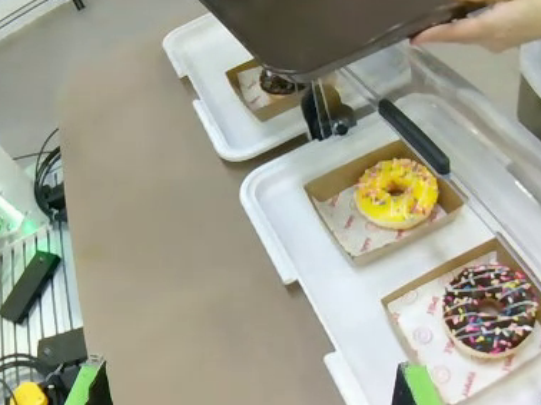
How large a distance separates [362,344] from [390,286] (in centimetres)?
7.0

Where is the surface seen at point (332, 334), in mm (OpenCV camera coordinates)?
(63, 130, 501)

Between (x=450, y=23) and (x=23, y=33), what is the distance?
395.4 cm

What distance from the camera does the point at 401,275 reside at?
53.3 cm

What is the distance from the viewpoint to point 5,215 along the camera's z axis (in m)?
0.961

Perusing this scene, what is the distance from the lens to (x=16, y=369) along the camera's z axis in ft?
2.493

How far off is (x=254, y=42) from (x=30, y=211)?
71.5cm

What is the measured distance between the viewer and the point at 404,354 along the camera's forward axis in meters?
0.477

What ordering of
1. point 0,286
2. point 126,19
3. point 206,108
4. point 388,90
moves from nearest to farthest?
point 388,90 < point 206,108 < point 0,286 < point 126,19

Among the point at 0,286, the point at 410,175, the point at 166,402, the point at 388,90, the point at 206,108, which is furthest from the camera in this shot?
the point at 0,286

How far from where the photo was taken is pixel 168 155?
785 millimetres

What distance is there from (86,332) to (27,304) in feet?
1.058

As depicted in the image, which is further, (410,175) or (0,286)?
(0,286)

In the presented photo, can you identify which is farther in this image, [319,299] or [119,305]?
[119,305]

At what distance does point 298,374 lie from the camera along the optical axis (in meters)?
0.501

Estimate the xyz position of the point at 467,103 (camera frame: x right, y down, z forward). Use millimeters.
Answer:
(253, -128, 625)

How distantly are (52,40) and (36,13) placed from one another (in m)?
0.630

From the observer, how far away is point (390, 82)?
718mm

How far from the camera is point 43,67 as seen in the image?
3004 millimetres

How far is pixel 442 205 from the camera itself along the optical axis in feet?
1.854

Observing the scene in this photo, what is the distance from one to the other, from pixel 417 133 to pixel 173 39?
0.719 m

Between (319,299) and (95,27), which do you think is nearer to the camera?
(319,299)

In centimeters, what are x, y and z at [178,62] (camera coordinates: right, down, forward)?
(-16.6, -25.9, 91.7)
